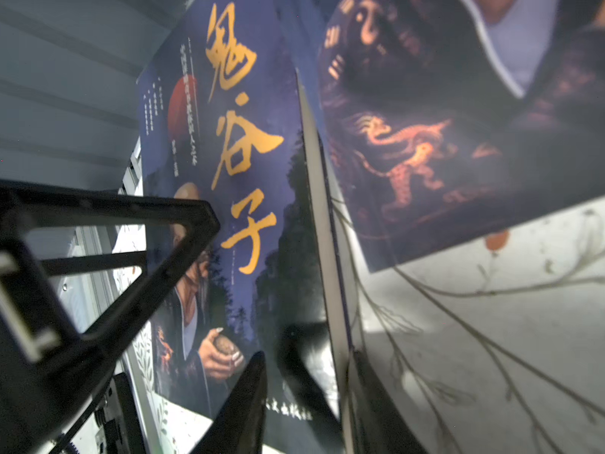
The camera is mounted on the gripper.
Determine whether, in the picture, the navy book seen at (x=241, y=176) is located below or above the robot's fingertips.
In the picture, the navy book seen at (x=241, y=176) is above the robot's fingertips.
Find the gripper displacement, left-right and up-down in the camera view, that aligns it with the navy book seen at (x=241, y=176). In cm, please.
Move 3.0 centimeters left and 5.6 centimeters up to align with the navy book seen at (x=241, y=176).
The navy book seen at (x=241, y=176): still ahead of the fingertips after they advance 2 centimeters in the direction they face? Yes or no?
Yes.
